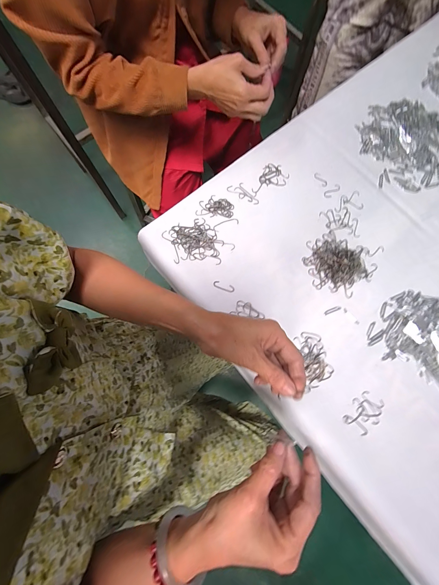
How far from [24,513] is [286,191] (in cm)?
55.4

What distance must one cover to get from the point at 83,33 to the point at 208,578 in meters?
1.760

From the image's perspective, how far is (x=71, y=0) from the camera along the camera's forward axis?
1.127 ft

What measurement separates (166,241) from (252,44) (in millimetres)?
376

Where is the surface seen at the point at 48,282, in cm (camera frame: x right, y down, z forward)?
(-17.4, -1.0, 26.0)

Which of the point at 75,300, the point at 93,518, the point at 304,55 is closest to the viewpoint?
the point at 93,518

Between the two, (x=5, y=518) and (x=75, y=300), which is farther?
(x=75, y=300)

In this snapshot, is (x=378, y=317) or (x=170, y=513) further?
(x=378, y=317)

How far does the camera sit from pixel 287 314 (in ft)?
1.468

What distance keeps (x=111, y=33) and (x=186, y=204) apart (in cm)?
29.5

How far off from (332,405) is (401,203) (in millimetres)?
412

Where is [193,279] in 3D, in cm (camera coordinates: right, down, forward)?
(-4.7, -2.4, 45.5)

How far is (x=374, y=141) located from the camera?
532 mm

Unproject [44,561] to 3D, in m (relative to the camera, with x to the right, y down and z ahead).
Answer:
(-0.135, 0.208, 0.197)

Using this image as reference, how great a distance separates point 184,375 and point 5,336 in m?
0.389

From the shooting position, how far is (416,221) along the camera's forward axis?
1.630 ft

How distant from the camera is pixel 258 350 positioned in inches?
10.17

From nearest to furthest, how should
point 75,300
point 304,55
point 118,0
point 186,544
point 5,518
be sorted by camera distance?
point 5,518 → point 186,544 → point 75,300 → point 118,0 → point 304,55

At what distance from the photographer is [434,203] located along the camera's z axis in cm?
50.3

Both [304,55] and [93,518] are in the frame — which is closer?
[93,518]

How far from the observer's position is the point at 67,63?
0.417 metres

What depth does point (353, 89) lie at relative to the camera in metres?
0.562

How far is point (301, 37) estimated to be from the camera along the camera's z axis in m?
1.295
